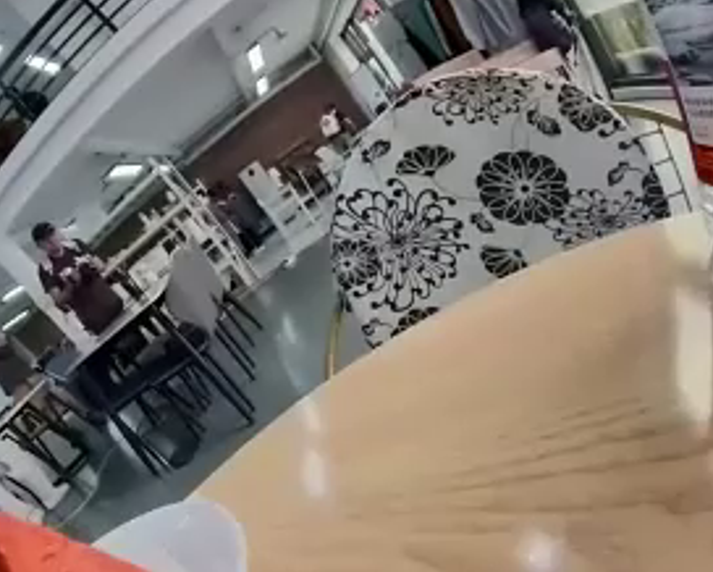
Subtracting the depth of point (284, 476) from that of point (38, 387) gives 2.29 m.
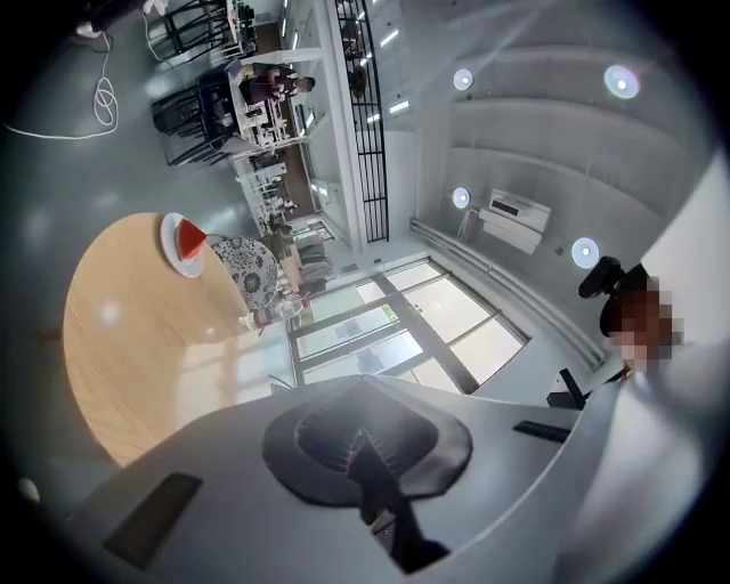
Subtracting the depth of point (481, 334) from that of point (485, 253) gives 0.72 m.
